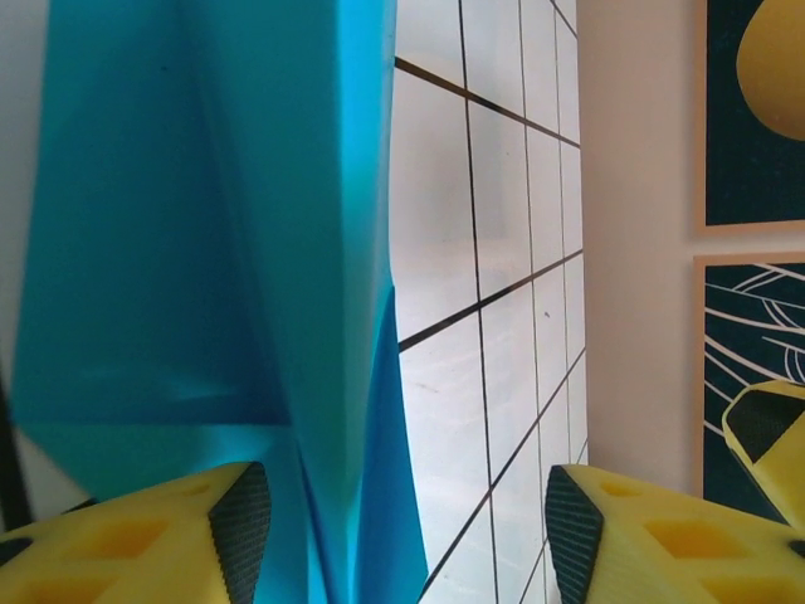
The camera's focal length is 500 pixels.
To land the fingertips on the paper at pixel (189, 252), translate the gripper 1.7 inches left, 1.5 inches up and 1.0 inches forward.
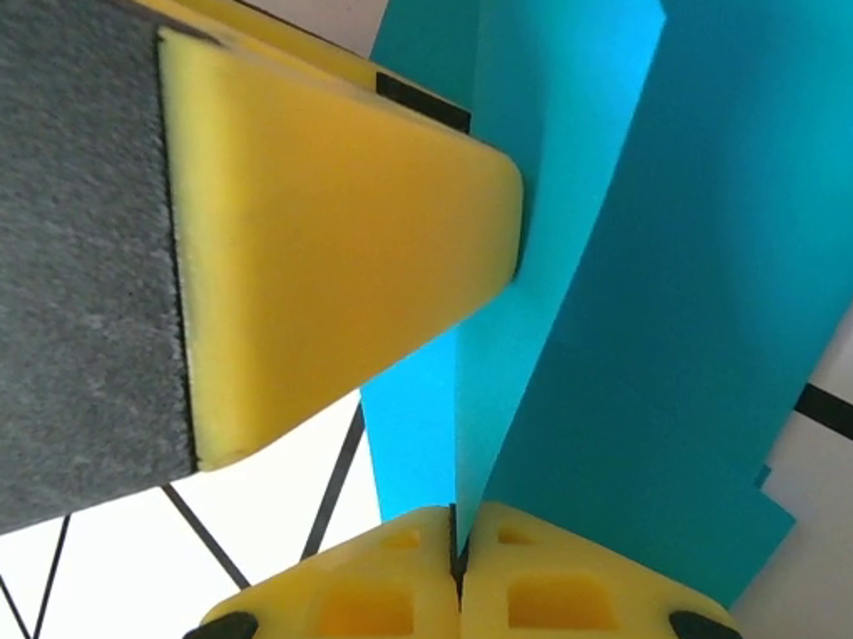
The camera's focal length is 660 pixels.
To land the fingertips on the paper at pixel (681, 261), translate the gripper 1.2 inches right, 1.5 inches up and 0.6 inches forward.
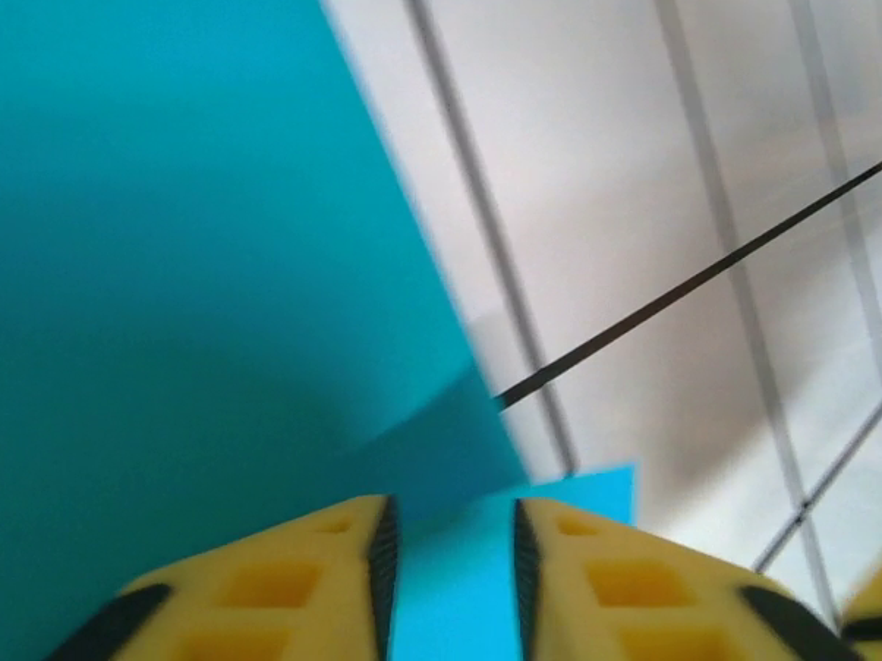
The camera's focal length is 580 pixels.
To land the fingertips on the paper at pixel (201, 251), translate the gripper 1.8 inches left, 1.5 inches up and 1.0 inches forward.
